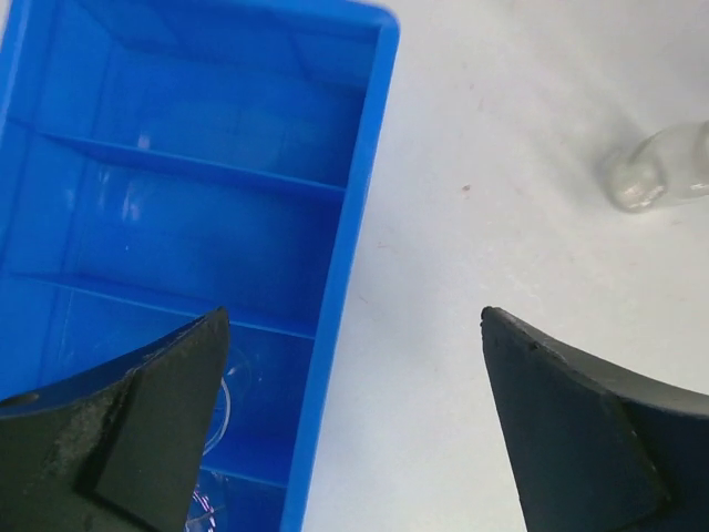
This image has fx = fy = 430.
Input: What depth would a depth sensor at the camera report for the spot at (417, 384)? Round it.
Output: 0.29 m
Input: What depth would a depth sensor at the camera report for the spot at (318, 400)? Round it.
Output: 0.21 m
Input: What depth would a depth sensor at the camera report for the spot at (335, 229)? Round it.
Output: 0.29 m
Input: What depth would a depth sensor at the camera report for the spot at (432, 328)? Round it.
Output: 0.29 m
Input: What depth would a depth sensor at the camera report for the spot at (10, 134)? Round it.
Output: 0.23 m
